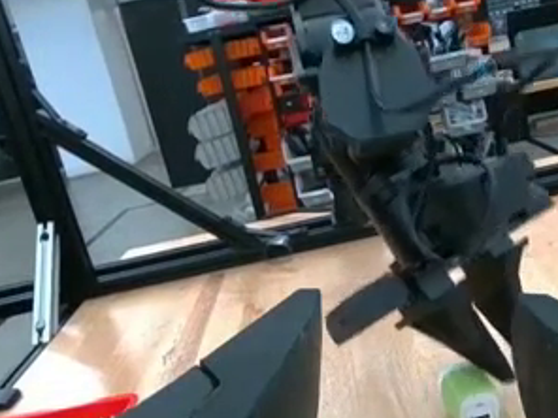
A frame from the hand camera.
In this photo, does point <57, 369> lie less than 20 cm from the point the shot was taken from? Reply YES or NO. NO
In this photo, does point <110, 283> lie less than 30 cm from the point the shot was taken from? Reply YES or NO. NO
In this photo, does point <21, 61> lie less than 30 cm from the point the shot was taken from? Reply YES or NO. NO
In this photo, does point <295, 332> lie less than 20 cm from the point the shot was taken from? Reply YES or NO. YES
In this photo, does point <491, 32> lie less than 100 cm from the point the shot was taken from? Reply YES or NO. NO
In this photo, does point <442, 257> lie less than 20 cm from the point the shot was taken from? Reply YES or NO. NO
